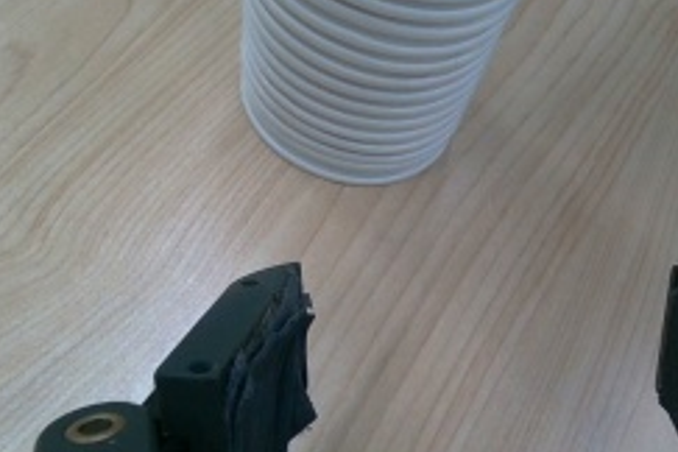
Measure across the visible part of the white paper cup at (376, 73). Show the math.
Actual span: about 7.0 cm
Edge pixels: (241, 73), (481, 73)
Span in pixels = 481 - 241 = 240 px
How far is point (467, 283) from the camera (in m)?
0.186
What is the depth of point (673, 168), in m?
0.234
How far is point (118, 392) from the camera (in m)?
0.146
